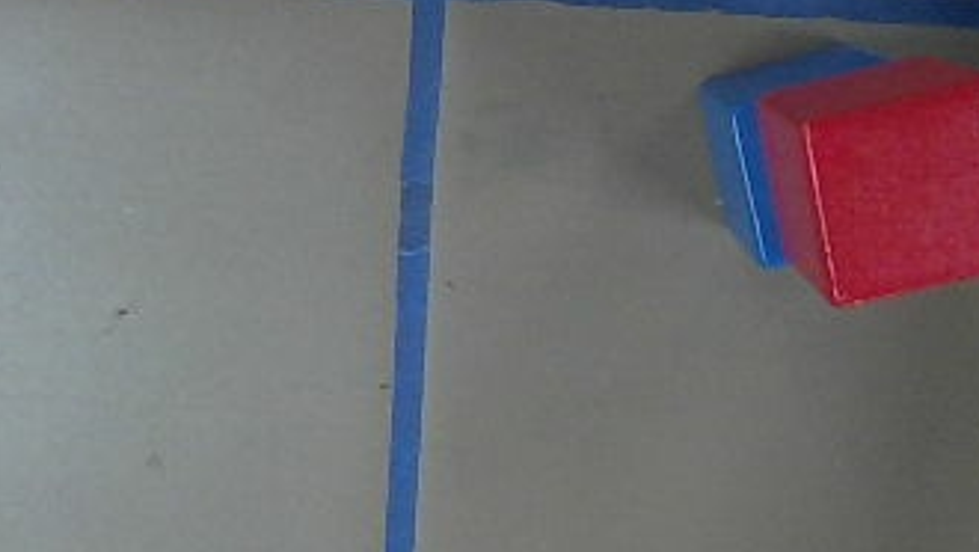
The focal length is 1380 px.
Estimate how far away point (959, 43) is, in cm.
42.5
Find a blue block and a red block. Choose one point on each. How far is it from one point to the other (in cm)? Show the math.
Blue block: at (731, 99), depth: about 39.3 cm
Red block: at (888, 158), depth: about 33.6 cm
Offset in the image plane: about 3.5 cm
Depth offset = 39.3 - 33.6 = 5.7 cm
Straight-line distance = sqrt(offset in the image plane^2 + depth offset^2) = sqrt(3.5^2 + 5.7^2) = 6.7 cm
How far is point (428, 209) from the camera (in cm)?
43.7
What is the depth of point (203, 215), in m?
0.437
